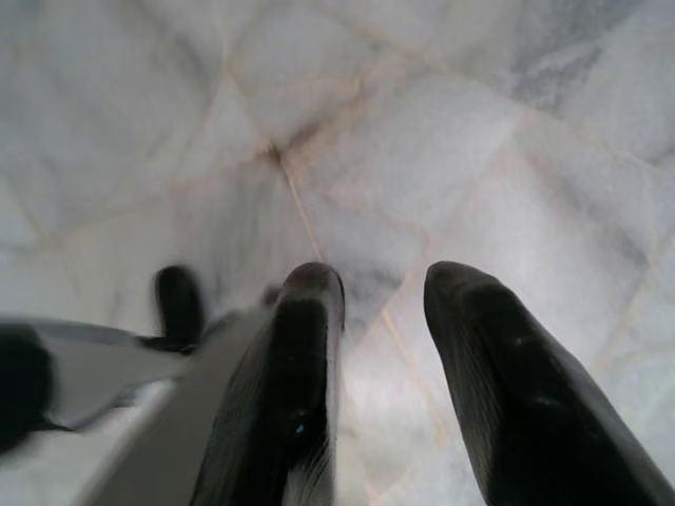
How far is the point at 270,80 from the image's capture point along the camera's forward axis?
2.104 feet

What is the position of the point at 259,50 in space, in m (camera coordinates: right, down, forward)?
(-0.118, -0.300, 0.642)

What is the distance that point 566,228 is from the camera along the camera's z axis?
0.62 meters

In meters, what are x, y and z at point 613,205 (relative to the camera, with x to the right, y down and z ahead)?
(0.399, -0.064, 0.616)

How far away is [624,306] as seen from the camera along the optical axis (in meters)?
0.62

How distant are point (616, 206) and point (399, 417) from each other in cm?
44.5

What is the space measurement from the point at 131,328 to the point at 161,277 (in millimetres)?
115

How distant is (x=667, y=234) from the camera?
61.3cm

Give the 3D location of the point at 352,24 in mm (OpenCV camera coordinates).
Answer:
(22, -334, 632)

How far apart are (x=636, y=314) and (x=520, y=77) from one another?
38.5 centimetres

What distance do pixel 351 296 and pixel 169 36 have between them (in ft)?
1.60

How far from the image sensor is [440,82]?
626 mm

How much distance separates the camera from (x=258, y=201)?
64.6cm

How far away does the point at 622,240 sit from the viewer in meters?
0.62

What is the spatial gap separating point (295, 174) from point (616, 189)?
468 mm

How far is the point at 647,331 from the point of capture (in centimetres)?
61.7

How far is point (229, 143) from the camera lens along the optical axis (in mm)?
647

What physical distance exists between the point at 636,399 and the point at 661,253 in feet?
0.70
